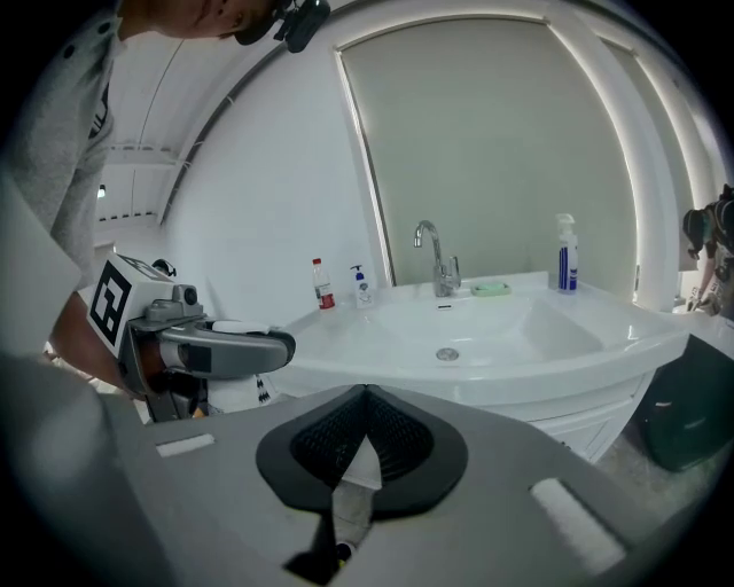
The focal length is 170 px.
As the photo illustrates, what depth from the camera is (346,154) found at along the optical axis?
639 mm

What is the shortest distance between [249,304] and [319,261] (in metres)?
0.732

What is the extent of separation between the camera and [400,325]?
0.591 meters

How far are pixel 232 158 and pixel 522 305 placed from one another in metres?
1.756

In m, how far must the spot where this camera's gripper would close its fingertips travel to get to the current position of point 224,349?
0.099

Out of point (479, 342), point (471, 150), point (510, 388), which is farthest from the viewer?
point (471, 150)

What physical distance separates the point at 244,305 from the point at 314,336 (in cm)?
86.2

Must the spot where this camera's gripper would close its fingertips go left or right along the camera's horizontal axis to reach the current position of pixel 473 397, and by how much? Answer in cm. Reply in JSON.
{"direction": "right", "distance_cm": 14.3}

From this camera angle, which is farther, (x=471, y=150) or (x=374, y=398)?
(x=471, y=150)

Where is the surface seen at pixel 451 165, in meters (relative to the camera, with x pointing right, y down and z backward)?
(0.391, -0.607, -0.642)

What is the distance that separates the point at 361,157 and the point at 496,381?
0.970 m

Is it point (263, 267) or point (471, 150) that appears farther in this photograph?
point (263, 267)

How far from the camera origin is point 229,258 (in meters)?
0.980

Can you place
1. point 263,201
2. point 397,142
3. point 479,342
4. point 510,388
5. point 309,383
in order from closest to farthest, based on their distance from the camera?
1. point 510,388
2. point 309,383
3. point 479,342
4. point 397,142
5. point 263,201

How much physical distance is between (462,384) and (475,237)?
0.745m

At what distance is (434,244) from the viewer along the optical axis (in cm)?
53.7

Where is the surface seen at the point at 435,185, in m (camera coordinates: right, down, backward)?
(0.321, -0.523, -0.699)

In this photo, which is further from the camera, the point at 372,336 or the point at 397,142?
the point at 397,142

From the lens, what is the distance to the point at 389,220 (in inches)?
32.66

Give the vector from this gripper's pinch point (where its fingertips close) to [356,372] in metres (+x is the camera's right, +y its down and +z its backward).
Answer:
(-0.009, 0.061, -0.143)

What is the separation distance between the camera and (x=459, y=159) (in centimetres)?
62.0

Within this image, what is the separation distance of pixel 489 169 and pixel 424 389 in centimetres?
92.8

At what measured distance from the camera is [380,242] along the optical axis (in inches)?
32.63

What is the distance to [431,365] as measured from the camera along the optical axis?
0.454 meters

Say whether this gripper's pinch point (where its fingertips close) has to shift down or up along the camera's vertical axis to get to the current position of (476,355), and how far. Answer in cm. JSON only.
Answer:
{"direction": "down", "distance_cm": 11.3}

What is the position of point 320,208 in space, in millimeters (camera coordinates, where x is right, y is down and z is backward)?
(-216, -417, -748)

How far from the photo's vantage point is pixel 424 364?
462 mm
